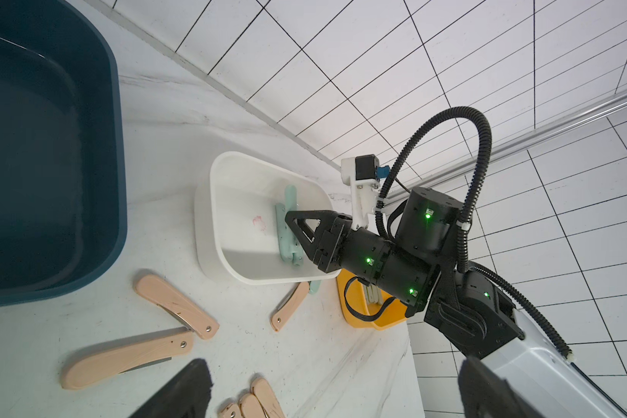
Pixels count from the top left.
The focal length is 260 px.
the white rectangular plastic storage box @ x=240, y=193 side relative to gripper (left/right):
Left
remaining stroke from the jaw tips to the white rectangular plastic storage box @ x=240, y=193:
31.2cm
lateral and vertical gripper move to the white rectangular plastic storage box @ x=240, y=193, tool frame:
13.5cm to the left; 5.2cm down
